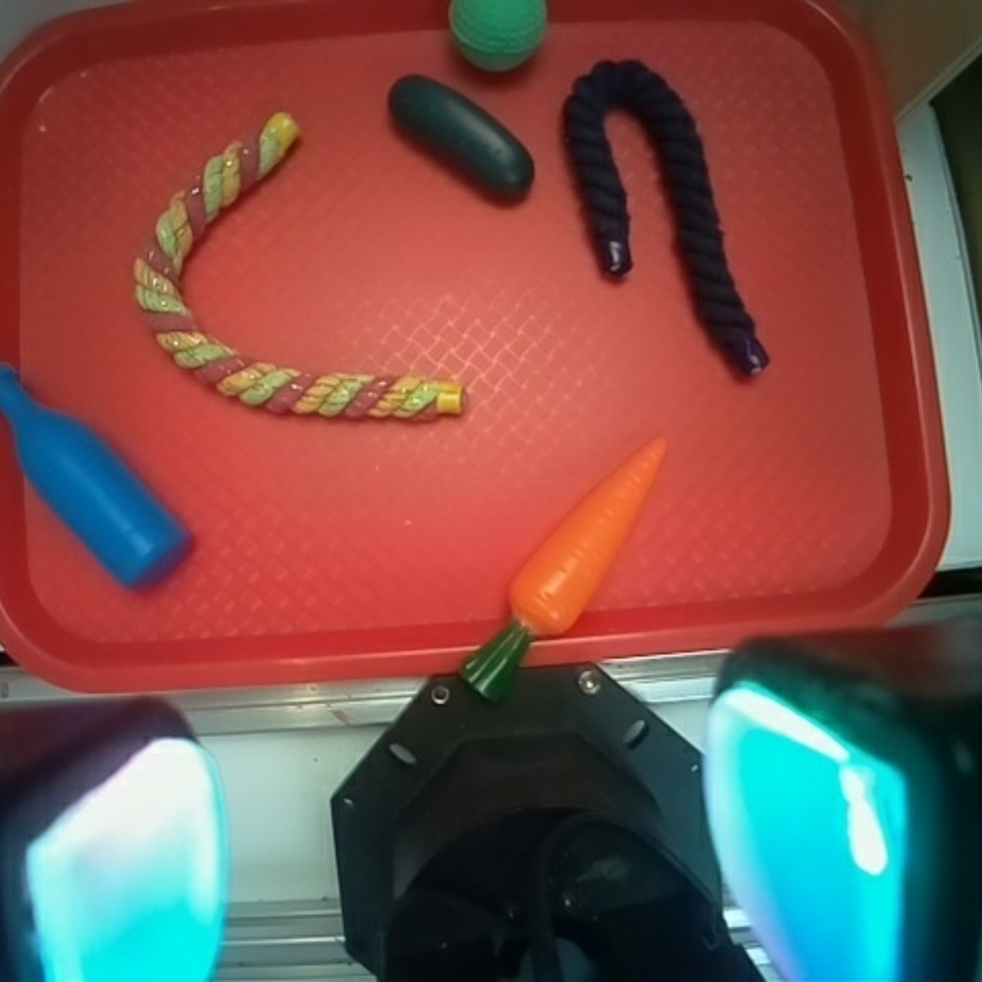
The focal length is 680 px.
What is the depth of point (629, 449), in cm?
29.2
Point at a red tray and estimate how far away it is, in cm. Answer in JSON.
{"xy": [31, 616], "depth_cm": 27.7}
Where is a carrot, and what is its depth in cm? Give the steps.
Pixel: (590, 543)
Opposite edges: (480, 692), (656, 441)
Size in the image = sqrt((656 - 480)^2 + (692 - 441)^2) = 307 px
Actual size ≈ 12.8 cm
Distance from the camera = focal length * actual size / size in the image = 680 * 12.8 / 307 = 28.4 cm
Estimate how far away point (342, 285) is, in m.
0.293
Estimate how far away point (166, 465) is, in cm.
28.8
